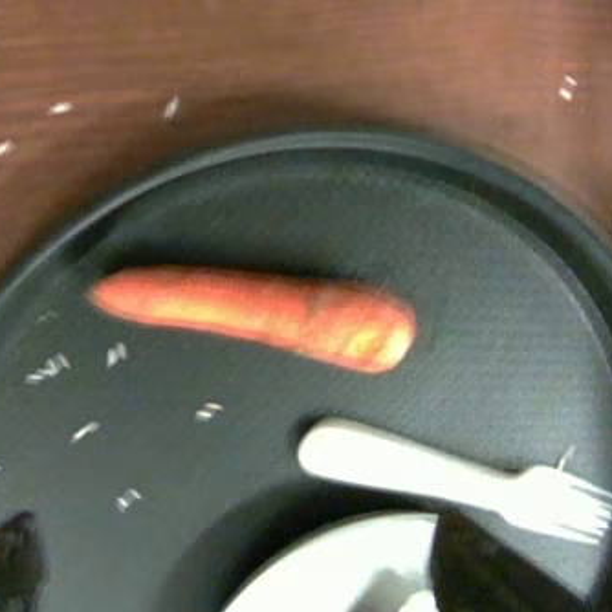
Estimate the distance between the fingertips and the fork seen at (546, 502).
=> 261 millimetres
